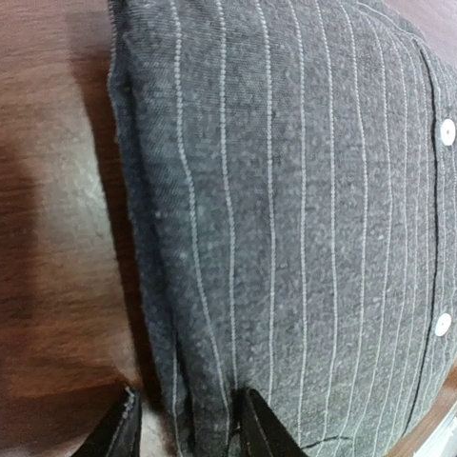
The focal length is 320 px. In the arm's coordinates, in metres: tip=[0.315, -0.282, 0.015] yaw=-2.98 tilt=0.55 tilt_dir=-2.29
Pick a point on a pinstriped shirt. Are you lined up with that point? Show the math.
Pinstriped shirt: pixel (303, 192)
Where the gripper would land: (190, 404)
Gap right in the image ~ 0.028 m
Gap up in the image ~ 0.065 m
Image right, in the arm's axes = (cos(yaw), sin(yaw)) = (cos(-2.98), sin(-2.98)) = (-0.987, -0.161)
Image up, in the arm's axes = (-sin(yaw), cos(yaw)) = (0.161, -0.987)
Move = gap right * image right + gap up * image up = 0.028 * (-0.987, -0.161) + 0.065 * (0.161, -0.987) = (-0.017, -0.069) m
Target = tip + move = (0.315, -0.282) + (-0.017, -0.069) = (0.298, -0.351) m
Length of the move = sqrt((-0.017)**2 + (-0.069)**2) = 0.071 m
Lined up (within 0.02 m)? 0.071 >= 0.02, so no
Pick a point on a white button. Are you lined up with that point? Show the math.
White button: pixel (444, 321)
Where the gripper would land: (190, 404)
Gap right in the image ~ 0.128 m
Gap up in the image ~ 0.009 m
Image right, in the arm's axes = (cos(yaw), sin(yaw)) = (cos(-2.98), sin(-2.98)) = (-0.987, -0.161)
Image up, in the arm's axes = (-sin(yaw), cos(yaw)) = (0.161, -0.987)
Move = gap right * image right + gap up * image up = 0.128 * (-0.987, -0.161) + 0.009 * (0.161, -0.987) = (-0.125, -0.029) m
Target = tip + move = (0.315, -0.282) + (-0.125, -0.029) = (0.190, -0.311) m
Length of the move = sqrt((-0.125)**2 + (-0.029)**2) = 0.128 m
Lined up (within 0.02 m)? 0.128 >= 0.02, so no
